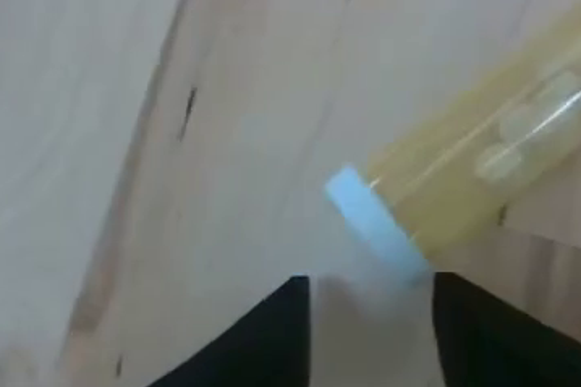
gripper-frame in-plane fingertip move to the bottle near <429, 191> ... right by 13 mm and up by 20 mm
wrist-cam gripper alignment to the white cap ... left by 0 mm and up by 15 mm
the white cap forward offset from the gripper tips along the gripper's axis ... 12 mm
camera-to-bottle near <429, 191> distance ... 111 mm
